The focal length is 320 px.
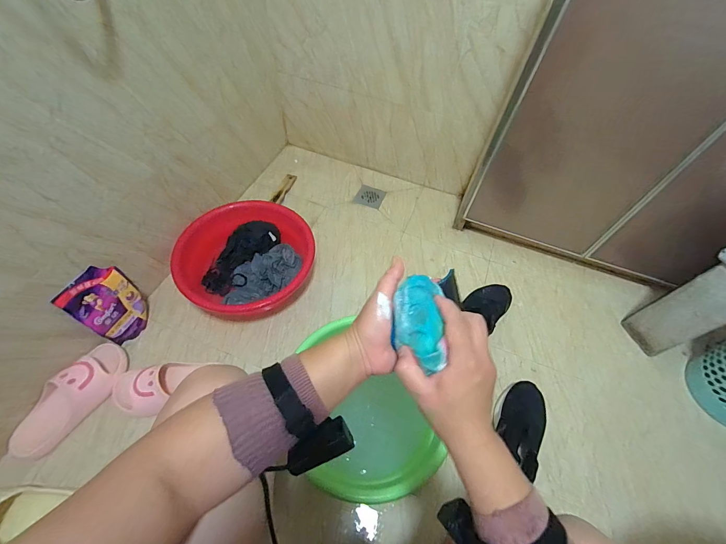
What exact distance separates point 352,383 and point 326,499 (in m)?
0.514

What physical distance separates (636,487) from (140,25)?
1.426m

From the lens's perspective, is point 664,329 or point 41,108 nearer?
point 41,108

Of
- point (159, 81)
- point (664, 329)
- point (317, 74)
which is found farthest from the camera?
point (317, 74)

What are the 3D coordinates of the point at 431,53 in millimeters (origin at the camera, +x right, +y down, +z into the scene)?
(187, -596, 885)

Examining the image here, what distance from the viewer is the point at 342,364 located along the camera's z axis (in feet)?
1.138

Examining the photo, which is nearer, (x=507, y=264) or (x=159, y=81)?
(x=159, y=81)

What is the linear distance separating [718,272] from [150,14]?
1351 millimetres

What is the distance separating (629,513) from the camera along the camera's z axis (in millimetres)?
685

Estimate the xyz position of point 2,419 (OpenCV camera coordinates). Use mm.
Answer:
(-734, 300, 661)

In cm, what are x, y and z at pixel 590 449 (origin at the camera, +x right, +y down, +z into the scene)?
(53.2, 41.5, 76.1)

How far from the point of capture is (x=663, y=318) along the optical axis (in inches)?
33.40

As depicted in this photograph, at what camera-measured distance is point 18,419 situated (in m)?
0.686

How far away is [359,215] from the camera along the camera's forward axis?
114.5cm

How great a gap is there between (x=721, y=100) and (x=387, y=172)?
89.2cm

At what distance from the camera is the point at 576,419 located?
0.794 m

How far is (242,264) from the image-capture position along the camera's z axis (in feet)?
3.082

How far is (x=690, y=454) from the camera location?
0.762 meters

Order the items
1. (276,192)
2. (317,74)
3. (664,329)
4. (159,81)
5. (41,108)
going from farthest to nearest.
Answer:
1. (276,192)
2. (317,74)
3. (664,329)
4. (159,81)
5. (41,108)

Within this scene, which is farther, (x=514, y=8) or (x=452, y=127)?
(x=452, y=127)

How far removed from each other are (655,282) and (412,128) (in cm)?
88.9

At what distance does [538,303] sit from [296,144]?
102.4 cm

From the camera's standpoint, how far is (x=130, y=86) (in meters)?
0.667
